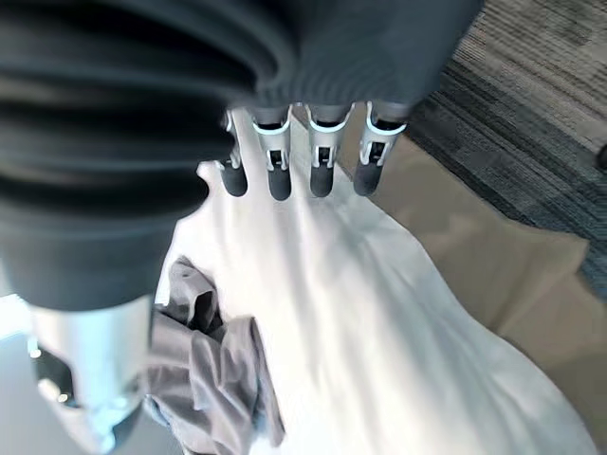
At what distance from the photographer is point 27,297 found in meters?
0.061

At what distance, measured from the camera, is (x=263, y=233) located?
27.6 cm

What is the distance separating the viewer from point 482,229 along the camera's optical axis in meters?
0.329

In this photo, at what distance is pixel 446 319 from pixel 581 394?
0.118 m

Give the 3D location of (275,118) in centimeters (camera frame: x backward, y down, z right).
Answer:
(-12.2, -5.0, -0.6)

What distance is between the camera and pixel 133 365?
84 mm

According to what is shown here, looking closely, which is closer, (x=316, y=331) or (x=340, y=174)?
(x=316, y=331)

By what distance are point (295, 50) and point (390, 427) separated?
0.203m

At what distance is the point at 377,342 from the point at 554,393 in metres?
0.113

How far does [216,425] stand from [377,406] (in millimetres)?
178

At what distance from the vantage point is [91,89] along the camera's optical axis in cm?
4.5

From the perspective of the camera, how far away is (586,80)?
485 millimetres

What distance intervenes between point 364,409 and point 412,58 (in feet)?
0.654

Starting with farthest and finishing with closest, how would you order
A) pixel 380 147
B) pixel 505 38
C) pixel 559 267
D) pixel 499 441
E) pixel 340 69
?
1. pixel 505 38
2. pixel 559 267
3. pixel 499 441
4. pixel 380 147
5. pixel 340 69

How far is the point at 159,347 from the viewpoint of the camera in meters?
0.322

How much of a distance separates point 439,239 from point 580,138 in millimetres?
424

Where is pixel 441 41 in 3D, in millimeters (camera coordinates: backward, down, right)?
(-64, -43, 33)

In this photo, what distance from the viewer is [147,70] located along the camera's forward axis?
46mm

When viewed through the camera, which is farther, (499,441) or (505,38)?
(505,38)

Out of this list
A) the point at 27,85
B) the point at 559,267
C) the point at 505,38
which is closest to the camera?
the point at 27,85

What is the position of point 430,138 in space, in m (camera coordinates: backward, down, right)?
(-0.673, -0.231, 0.316)

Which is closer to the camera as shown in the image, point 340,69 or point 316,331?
point 340,69

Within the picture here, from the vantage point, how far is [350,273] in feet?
0.780
